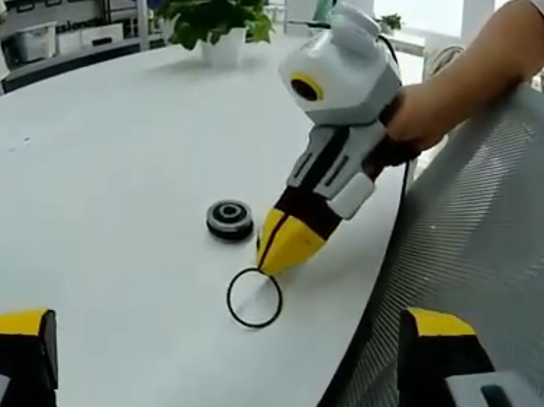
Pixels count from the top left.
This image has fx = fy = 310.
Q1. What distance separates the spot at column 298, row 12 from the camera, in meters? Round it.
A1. 5.06 m from the camera.

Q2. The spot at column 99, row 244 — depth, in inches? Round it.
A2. The spot at column 99, row 244 sits about 10 in away.

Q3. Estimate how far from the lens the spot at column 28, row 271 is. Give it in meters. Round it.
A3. Roughly 0.22 m.

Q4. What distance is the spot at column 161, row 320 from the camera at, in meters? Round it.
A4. Approximately 0.21 m.

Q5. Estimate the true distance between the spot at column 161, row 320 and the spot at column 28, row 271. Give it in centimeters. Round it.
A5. 15 cm

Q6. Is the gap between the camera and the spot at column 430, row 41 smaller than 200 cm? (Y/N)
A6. N

